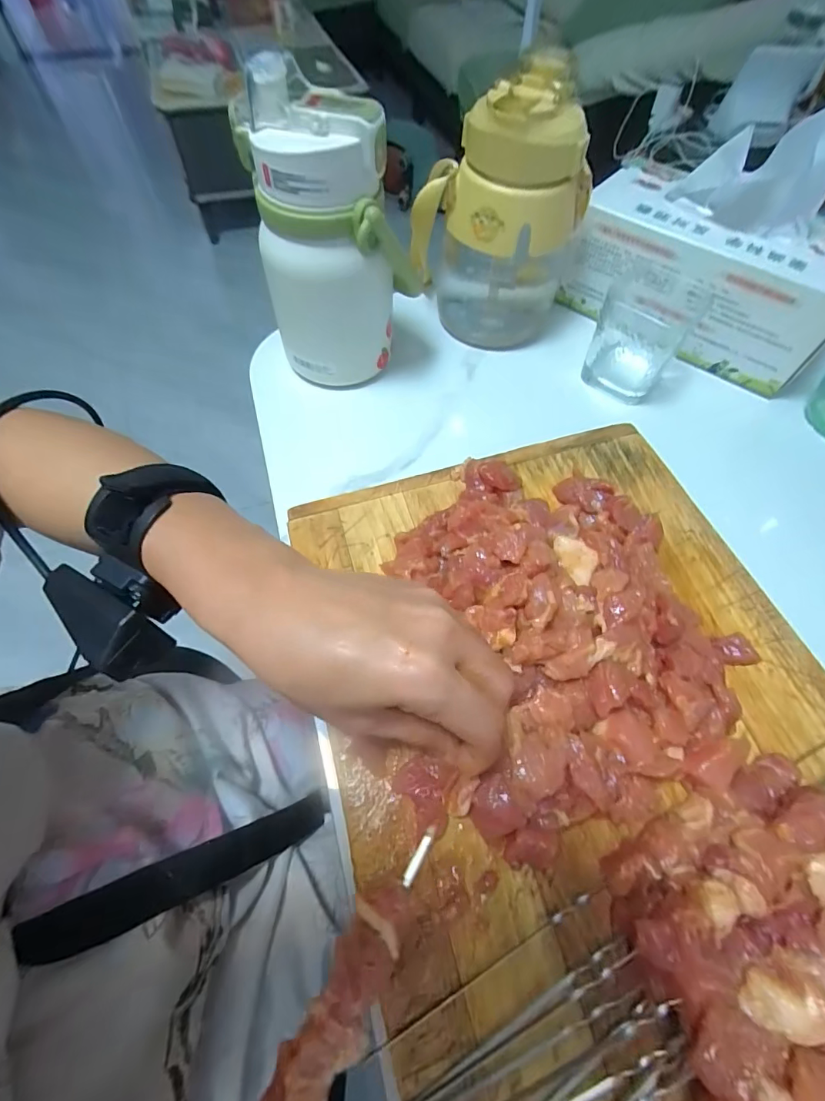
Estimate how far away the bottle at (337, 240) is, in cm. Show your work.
Edge pixels: (288, 53), (360, 385)
Actual size ≈ 25.3 cm
Size in the image = √((360 - 288)² + (385 - 53)²) = 340 px
Focal length ≈ 450 px
Distance = focal length · actual size / size in the image = 450 · 25.3 / 340 = 33.5 cm
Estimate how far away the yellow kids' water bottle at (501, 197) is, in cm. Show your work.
Edge pixels: (570, 64), (440, 320)
Actual size ≈ 24.4 cm
Size in the image = √((570 - 440)² + (320 - 64)²) = 287 px
Distance = focal length · actual size / size in the image = 450 · 24.4 / 287 = 38.3 cm
